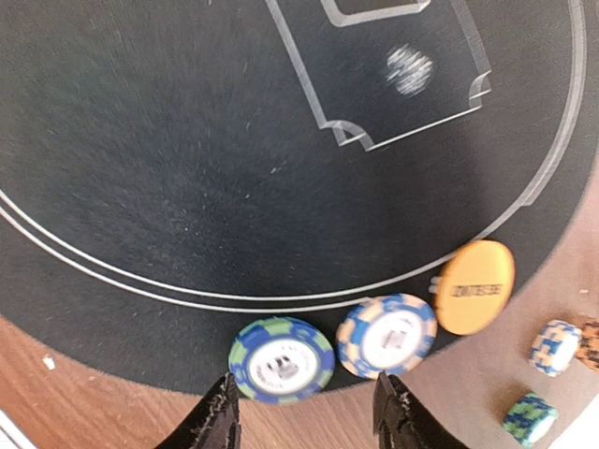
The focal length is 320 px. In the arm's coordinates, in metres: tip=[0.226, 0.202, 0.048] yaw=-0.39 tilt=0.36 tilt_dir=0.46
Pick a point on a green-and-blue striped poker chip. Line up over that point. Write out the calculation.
Green-and-blue striped poker chip: pixel (282, 359)
Where the gripper would land: (294, 357)
Gap right in the picture ~ -0.004 m
Gap up in the picture ~ -0.001 m
Picture right, in the arm's axes = (cos(yaw), sin(yaw)) = (cos(-0.39), sin(-0.39)) = (0.925, -0.380)
Picture up, in the arm's axes = (-sin(yaw), cos(yaw)) = (0.380, 0.925)
Move = gap right * picture right + gap up * picture up = -0.004 * (0.925, -0.380) + (-0.001) * (0.380, 0.925) = (-0.004, 0.001) m
Goal = tip + move = (0.226, 0.202) + (-0.004, 0.001) = (0.222, 0.203) m
Distance to move = sqrt((-0.004)**2 + 0.001**2) = 0.004 m
Lined up before moving (within 0.02 m)? 0.004 < 0.02, so yes
